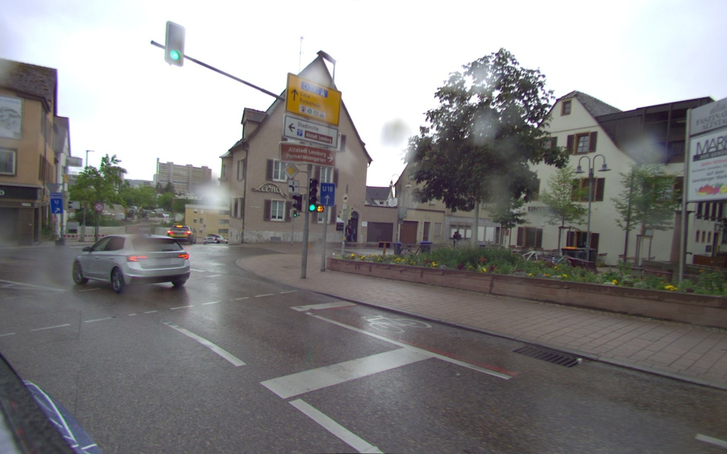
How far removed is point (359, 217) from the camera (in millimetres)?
35131

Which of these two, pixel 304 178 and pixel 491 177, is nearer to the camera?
pixel 491 177

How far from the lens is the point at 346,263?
14134mm

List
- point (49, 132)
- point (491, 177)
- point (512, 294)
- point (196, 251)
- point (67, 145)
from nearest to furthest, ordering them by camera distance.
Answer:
point (512, 294)
point (196, 251)
point (491, 177)
point (49, 132)
point (67, 145)

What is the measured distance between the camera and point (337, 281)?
12.1 meters

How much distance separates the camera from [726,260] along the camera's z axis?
19.7 metres

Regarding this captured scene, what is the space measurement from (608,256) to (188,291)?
2300 centimetres

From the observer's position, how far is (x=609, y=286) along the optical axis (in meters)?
6.98

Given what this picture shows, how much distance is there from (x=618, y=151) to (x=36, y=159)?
35120 millimetres

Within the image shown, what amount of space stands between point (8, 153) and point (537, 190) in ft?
94.8

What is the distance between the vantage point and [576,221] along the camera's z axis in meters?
24.0

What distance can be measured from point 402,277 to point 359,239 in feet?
77.7

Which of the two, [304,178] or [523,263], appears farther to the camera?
[304,178]

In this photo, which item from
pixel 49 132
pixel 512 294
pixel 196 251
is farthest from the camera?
pixel 49 132

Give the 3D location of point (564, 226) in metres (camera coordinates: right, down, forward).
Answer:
(13.48, 0.01, 24.62)

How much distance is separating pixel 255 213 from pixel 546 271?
80.5ft

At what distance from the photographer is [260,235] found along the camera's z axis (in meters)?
30.6

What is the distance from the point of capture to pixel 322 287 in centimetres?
1084

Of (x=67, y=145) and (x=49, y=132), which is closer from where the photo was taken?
(x=49, y=132)

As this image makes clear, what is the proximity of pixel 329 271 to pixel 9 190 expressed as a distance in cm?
2167

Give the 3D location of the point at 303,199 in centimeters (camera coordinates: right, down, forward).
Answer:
(-465, -216, 3213)

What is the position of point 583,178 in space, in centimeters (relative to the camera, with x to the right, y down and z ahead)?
(1340, -271, 2241)

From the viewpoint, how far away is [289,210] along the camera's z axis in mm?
31628
